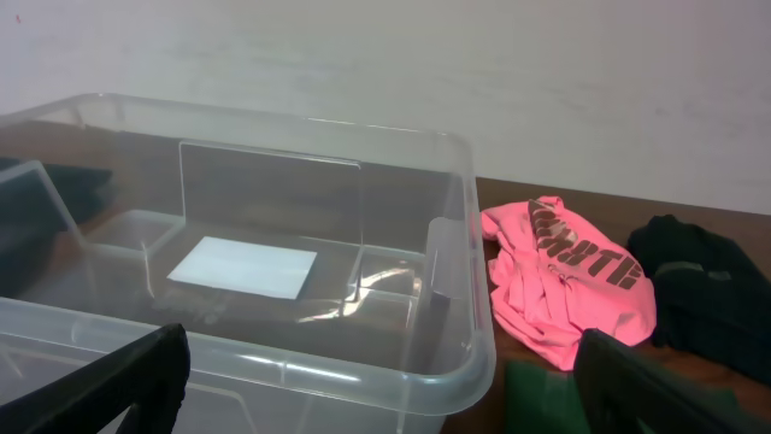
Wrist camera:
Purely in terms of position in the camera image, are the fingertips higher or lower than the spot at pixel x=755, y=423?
higher
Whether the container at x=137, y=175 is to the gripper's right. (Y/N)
N
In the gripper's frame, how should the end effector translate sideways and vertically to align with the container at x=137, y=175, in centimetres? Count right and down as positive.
[-25.8, 6.0]
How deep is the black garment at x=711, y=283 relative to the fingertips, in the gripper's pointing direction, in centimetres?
22.6
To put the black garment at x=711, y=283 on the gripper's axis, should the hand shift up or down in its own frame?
down
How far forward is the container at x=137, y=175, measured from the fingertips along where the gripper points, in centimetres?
31.4
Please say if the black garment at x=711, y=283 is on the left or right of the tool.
right
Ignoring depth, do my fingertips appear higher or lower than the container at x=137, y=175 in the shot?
lower
